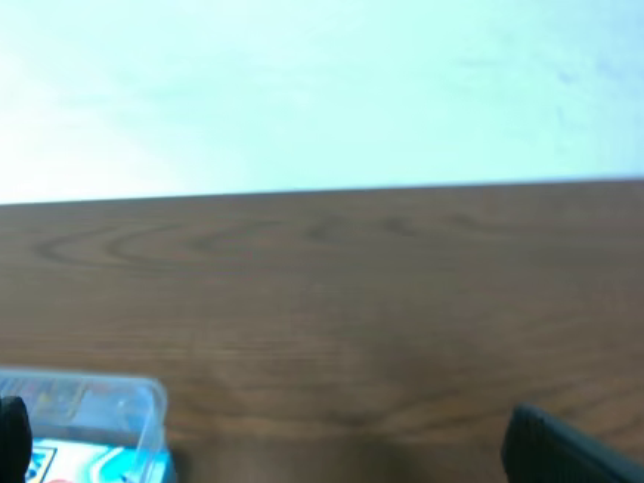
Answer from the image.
The distance separating the container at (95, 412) from the fingertips is 11 inches.
